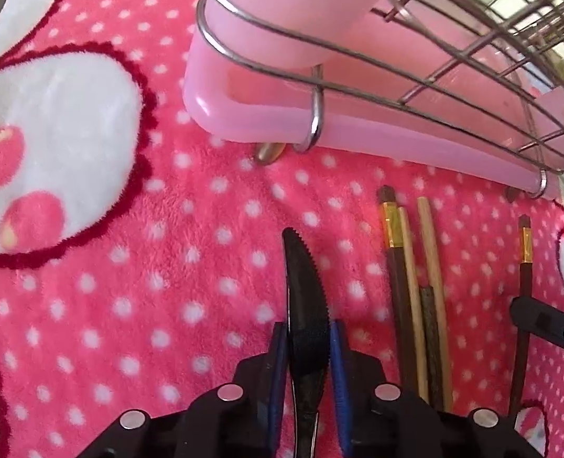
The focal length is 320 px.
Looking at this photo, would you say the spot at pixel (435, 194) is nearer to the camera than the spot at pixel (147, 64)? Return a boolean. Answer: false
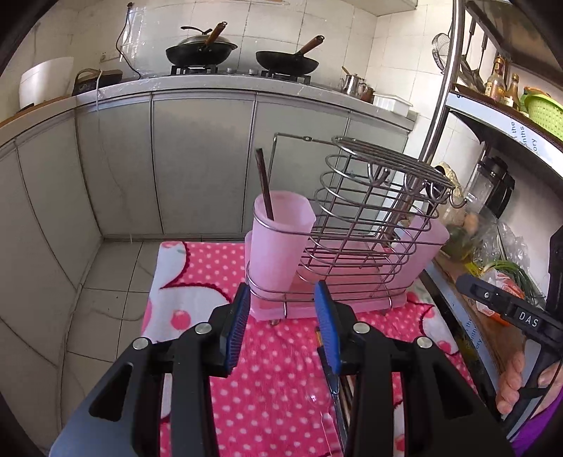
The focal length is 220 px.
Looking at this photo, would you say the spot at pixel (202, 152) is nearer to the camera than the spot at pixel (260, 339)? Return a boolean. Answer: false
